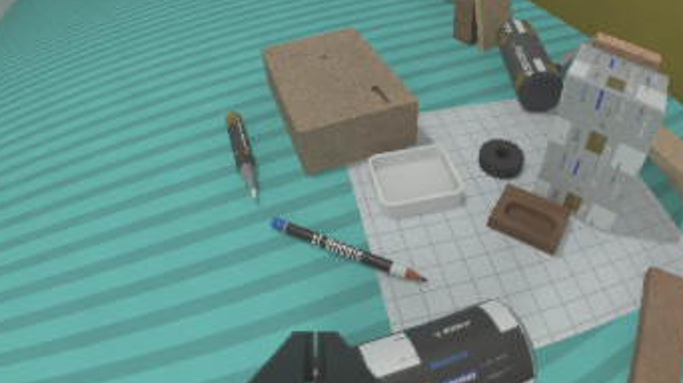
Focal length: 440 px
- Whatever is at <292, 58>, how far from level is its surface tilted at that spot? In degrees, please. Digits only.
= 0
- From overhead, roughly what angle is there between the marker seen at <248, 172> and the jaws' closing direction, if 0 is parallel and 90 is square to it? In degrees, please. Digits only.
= 72
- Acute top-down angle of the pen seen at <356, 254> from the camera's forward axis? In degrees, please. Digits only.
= 58
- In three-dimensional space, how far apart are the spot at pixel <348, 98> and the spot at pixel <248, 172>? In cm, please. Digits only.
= 11
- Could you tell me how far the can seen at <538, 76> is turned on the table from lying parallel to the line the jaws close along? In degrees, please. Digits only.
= 82
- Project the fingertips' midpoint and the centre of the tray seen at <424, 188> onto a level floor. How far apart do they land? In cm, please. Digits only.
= 22
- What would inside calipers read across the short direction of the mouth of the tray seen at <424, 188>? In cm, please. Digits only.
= 6
